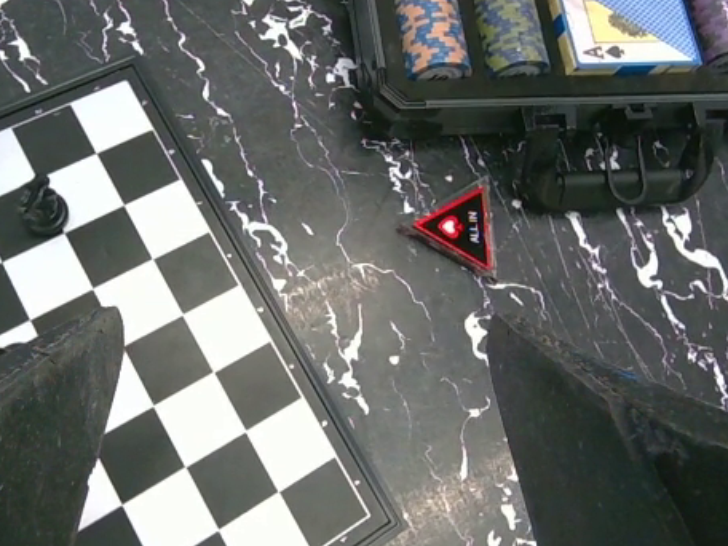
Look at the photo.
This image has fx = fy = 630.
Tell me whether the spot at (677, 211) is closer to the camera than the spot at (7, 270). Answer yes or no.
No
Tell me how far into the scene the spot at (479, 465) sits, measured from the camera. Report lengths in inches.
The camera is 14.9 inches from the spot at (479, 465).
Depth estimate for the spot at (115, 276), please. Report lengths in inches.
About 13.1 inches.
